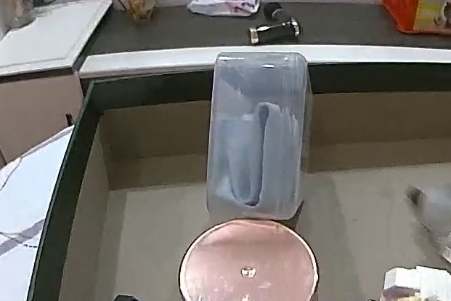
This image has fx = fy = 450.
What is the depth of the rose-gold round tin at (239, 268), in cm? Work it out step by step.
Physical size: about 4.4 cm
Opposite edges: (180, 268), (317, 268)
Size in the image = 317 - 180 = 137 px
Depth = focal length * physical size / size in the image = 450 * 4.4 / 137 = 14.5 cm
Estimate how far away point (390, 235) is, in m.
0.221
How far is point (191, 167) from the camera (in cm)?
25.0
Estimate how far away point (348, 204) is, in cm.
23.6
